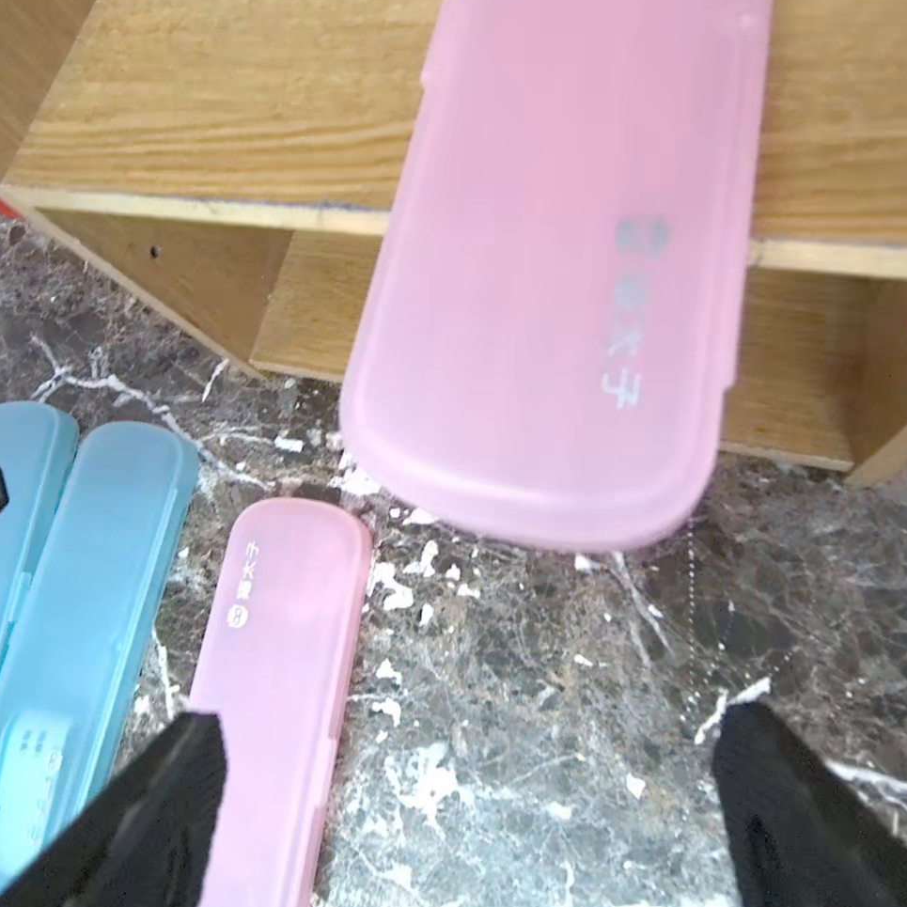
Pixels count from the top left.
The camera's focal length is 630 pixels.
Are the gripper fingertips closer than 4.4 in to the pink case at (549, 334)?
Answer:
yep
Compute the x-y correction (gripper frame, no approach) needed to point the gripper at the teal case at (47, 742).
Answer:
The gripper should go 20.5 cm left and 19.9 cm down.
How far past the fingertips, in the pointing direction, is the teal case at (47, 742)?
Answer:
Still 14.4 cm.
